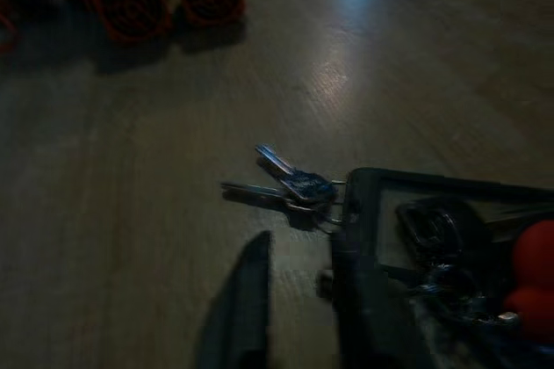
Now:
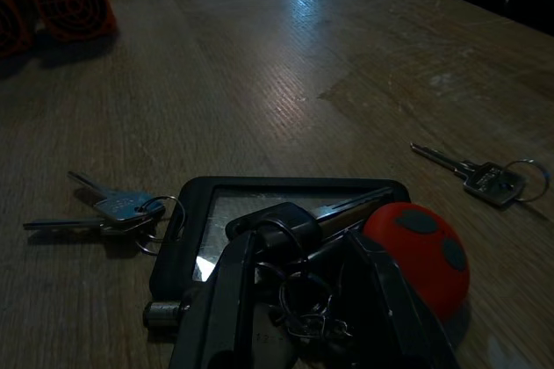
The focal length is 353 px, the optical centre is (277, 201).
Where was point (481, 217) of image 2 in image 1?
out of view
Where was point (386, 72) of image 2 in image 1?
[535, 72]
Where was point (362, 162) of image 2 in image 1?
[536, 167]
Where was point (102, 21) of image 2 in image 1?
[235, 8]
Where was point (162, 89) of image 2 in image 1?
[310, 79]
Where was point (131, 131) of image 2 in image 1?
[293, 119]
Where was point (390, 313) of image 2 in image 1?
on the gripper
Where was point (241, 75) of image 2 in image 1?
[384, 69]
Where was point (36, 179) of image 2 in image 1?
[219, 161]
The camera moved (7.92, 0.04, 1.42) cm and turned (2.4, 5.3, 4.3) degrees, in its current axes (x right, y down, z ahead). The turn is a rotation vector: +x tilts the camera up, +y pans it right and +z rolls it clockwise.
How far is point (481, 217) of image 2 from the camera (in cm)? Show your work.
Match in image 1: out of view, so can't triangulate
Depth ≈ 16.6 cm
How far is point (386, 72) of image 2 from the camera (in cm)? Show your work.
Match in image 1: (535, 72)
Lens distortion: small
With the camera's turn undone = (535, 72) rotated by (-2.4, -5.3, -4.3) degrees = (476, 79)
Shift in x = 476 − 386 = 90 px
Pixels from centre = 476 − 277 = 199 px
Depth = (focal length × move right − pixels from centre × move ahead) ÷ shift = (353 × 7.92 − 199 × 1.42) ÷ 90 = (2795.76 − 282.58) ÷ 90 = 2513.18 ÷ 90 = 27.9 cm
